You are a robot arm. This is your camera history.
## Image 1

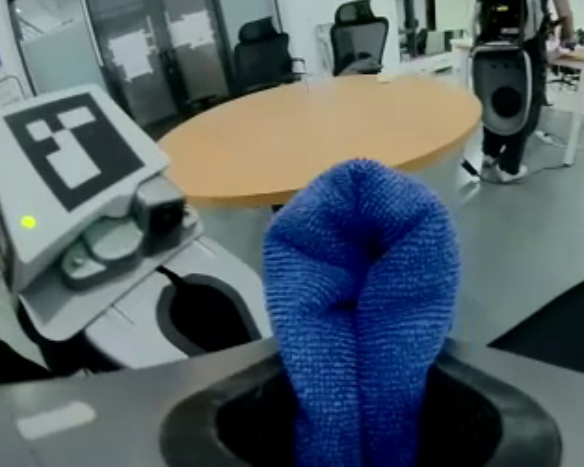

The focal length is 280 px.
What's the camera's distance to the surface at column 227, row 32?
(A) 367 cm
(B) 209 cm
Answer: A
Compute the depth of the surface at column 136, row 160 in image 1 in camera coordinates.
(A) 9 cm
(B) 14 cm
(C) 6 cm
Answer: B
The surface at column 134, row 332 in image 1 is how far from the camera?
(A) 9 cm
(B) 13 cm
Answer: B
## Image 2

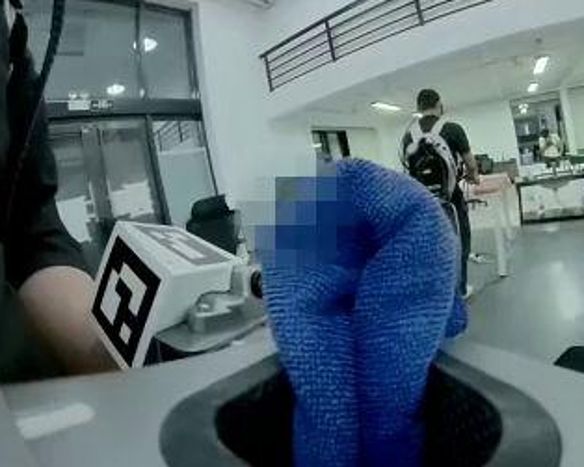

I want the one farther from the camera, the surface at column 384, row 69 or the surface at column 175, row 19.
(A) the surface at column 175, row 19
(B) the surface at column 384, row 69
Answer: A
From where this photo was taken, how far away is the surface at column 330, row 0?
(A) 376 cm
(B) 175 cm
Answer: A
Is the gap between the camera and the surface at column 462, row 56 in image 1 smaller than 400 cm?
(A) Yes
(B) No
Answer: A
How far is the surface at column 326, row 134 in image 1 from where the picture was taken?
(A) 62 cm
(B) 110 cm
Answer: A
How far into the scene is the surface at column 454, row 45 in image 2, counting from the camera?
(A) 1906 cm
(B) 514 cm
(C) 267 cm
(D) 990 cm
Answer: C
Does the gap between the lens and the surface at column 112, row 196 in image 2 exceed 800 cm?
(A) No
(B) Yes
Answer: A
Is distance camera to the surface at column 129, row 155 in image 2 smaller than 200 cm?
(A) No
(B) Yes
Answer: A
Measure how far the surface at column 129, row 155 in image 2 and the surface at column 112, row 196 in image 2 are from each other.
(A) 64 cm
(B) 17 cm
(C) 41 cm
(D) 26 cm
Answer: A
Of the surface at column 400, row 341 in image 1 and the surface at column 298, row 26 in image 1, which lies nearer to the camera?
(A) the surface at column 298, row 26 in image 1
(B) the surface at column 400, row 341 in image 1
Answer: B
